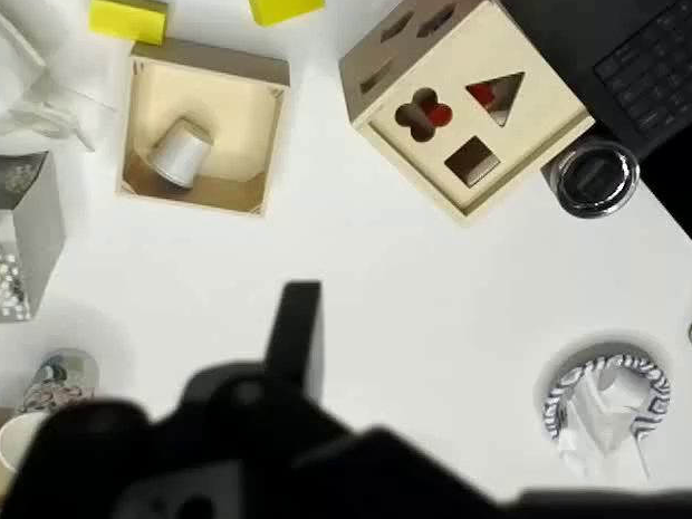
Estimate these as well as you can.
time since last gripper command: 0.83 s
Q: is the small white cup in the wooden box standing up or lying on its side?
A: lying on its side
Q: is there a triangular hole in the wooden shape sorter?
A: yes, there is
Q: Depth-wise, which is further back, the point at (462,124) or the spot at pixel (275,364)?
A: The point at (462,124).
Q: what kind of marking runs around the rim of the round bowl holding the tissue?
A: dark and white stripes
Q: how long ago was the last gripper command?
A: the last gripper command was 0.83 s ago.
